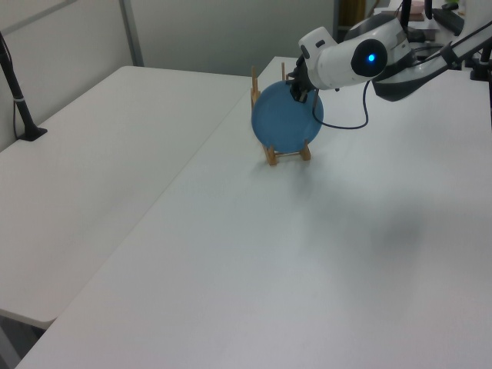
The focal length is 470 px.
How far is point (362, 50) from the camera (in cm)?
87.6
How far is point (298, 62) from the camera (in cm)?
116.0
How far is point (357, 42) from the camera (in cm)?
88.1
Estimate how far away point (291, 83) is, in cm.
117.3
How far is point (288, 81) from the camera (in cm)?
119.6
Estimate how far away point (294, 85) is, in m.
1.169
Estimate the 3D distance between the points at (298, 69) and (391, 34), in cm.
27.0
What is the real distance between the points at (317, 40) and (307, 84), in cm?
11.2
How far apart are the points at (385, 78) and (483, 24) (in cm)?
19.6
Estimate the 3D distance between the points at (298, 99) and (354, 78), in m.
0.238
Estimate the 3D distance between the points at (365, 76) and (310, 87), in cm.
20.9
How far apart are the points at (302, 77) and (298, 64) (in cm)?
10.3
